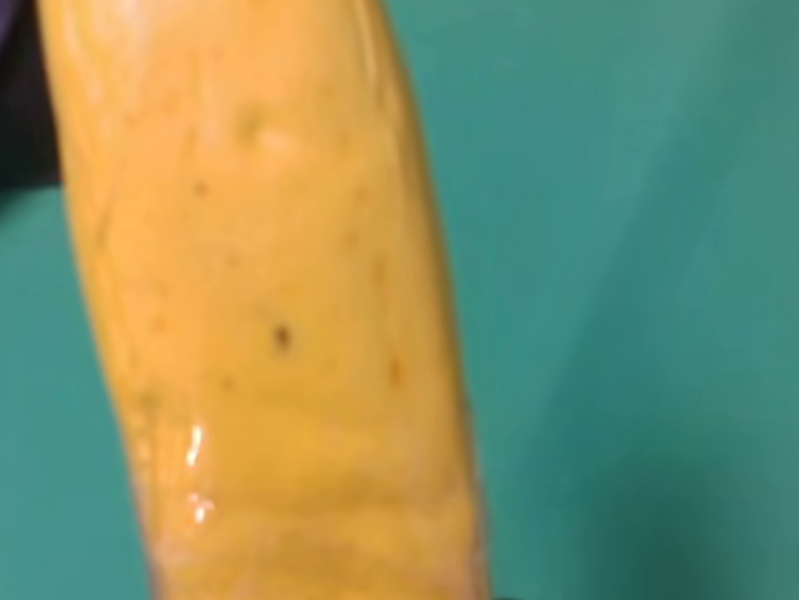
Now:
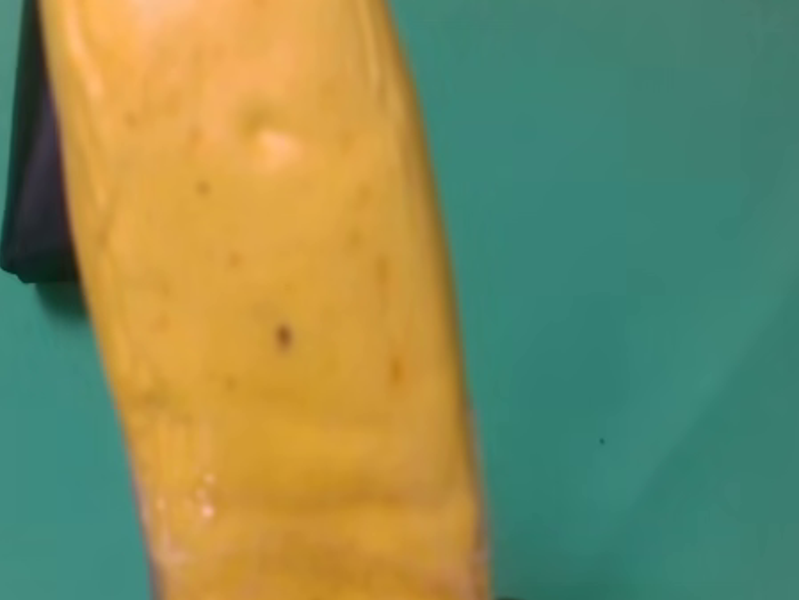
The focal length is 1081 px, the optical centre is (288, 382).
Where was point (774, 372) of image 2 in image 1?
[711, 164]
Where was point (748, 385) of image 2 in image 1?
[682, 184]
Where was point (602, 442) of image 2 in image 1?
[526, 280]
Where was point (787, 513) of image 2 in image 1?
[751, 322]
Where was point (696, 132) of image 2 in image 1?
out of view
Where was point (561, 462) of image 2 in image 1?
[484, 310]
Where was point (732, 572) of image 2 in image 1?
[697, 399]
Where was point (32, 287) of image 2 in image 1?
out of view
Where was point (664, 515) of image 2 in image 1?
[609, 349]
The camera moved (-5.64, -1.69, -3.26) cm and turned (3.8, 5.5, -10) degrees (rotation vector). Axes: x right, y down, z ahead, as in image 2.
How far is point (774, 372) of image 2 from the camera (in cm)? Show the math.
Same point in image 1: (711, 164)
Lens distortion: small
With the camera's turn undone = (711, 164) rotated by (-3.8, -5.5, 10) degrees = (616, 308)
Disparity in x = 616 - 774 = -158 px
Pixels from centre = 616 - 288 = 328 px
Depth = (focal length * move right - pixels from centre * move ahead) / disparity = (1081 * (-5.64) - 328 * (-3.26)) / (-158) = (-6096.84 - (-1069.28)) / (-158) = -5027.56 / (-158) = 31.8 cm
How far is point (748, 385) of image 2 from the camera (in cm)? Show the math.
Same point in image 1: (682, 184)
Lens distortion: small
With the camera's turn undone = (682, 184) rotated by (-3.8, -5.5, 10) degrees = (587, 321)
Disparity in x = 587 - 748 = -161 px
Pixels from centre = 587 - 288 = 299 px
Depth = (focal length * move right - pixels from centre * move ahead) / disparity = (1081 * (-5.64) - 299 * (-3.26)) / (-161) = (-6096.84 - (-974.74)) / (-161) = -5122.1 / (-161) = 31.8 cm
